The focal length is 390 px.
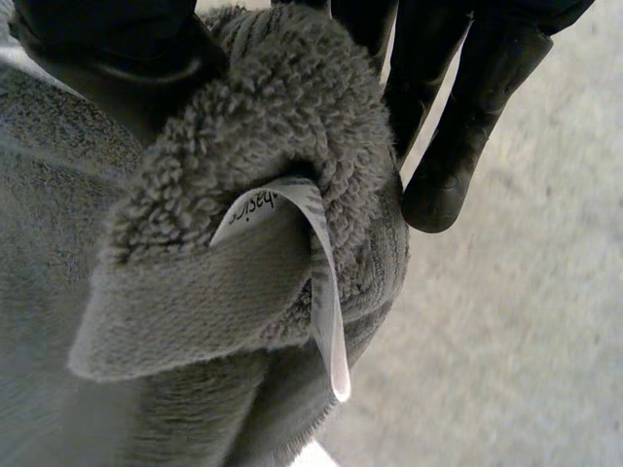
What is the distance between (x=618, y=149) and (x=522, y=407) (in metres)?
0.44

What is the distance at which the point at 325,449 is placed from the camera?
692 mm

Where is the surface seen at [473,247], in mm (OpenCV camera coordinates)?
(279, 29, 645)

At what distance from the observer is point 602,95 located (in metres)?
0.59

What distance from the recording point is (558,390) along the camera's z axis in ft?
1.99

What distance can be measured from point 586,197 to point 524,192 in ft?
0.29

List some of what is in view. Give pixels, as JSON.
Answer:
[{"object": "white label", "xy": [326, 282]}, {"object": "towel", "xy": [196, 273]}]

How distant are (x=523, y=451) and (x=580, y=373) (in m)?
0.16

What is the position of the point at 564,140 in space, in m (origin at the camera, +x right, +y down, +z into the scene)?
(0.411, -0.144, 0.610)

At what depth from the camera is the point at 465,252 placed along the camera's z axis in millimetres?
648

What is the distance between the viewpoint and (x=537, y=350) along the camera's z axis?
615mm

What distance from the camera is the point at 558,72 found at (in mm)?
613

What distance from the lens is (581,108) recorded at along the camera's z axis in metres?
0.60

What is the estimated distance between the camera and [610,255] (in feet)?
1.94

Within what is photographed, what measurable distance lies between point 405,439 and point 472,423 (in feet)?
0.38
